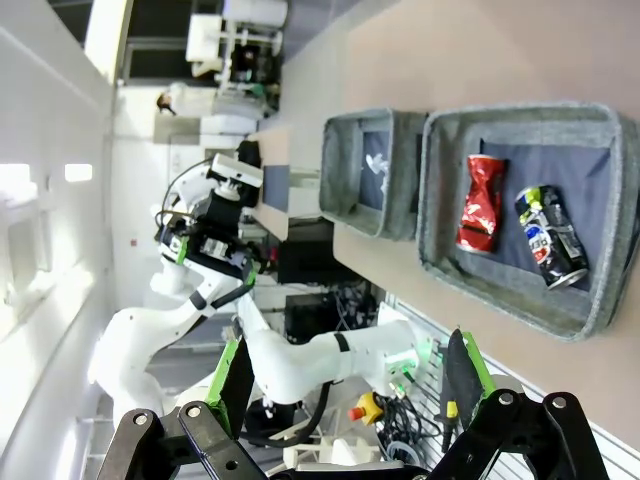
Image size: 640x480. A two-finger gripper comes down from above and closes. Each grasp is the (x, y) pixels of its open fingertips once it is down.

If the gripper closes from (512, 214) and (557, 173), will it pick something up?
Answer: No

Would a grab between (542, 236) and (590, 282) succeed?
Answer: No

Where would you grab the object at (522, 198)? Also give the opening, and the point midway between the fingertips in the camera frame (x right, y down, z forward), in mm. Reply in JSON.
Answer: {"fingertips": [[532, 261], [584, 224]], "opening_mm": 83, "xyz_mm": [263, -6, 342]}

